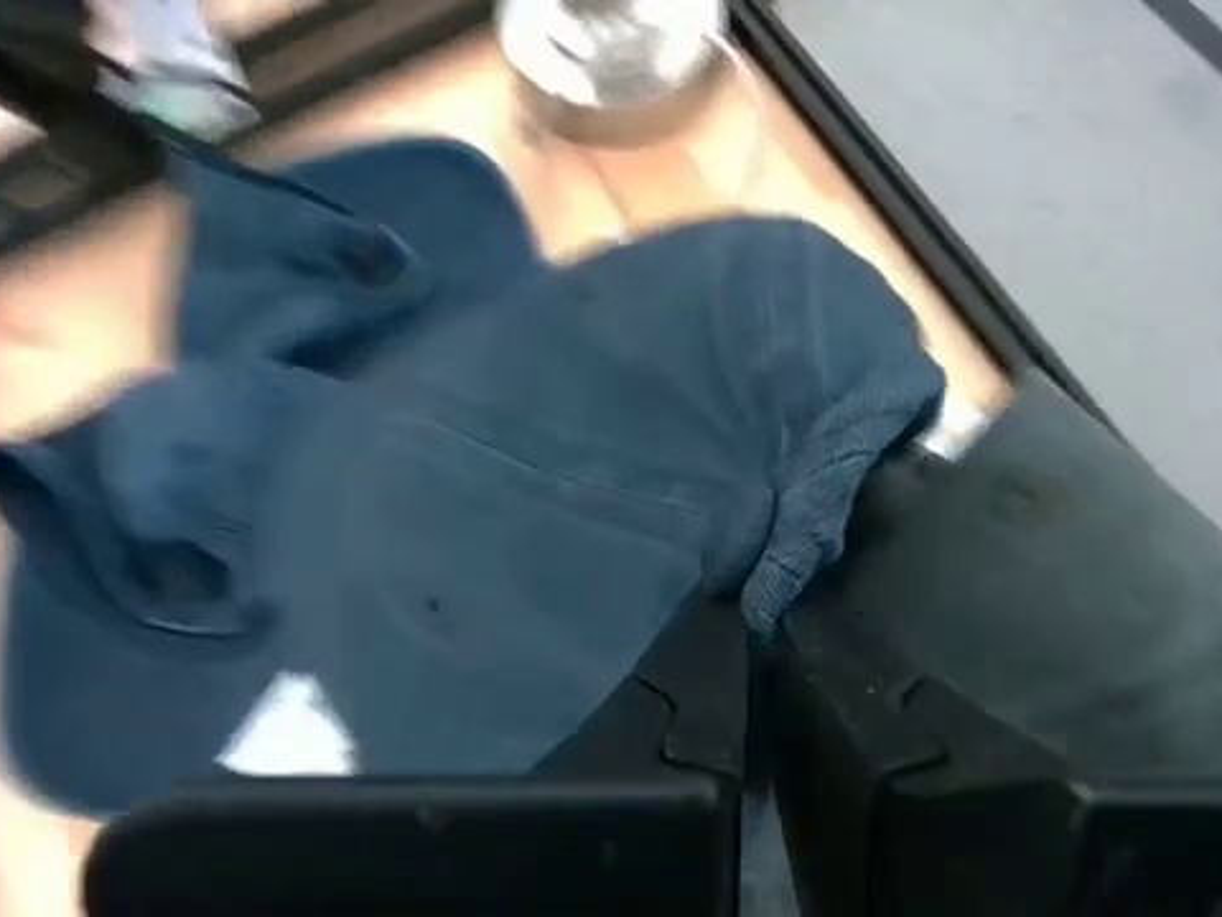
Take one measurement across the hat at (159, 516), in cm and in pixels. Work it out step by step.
Actual size ≈ 35.4 cm
Edges: (8, 756), (398, 140)
Size in pixels = √((398 - 8)² + (756 - 140)²) = 729 px
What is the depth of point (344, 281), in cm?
44.6
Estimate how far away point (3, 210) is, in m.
0.49
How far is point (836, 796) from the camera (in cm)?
6.8
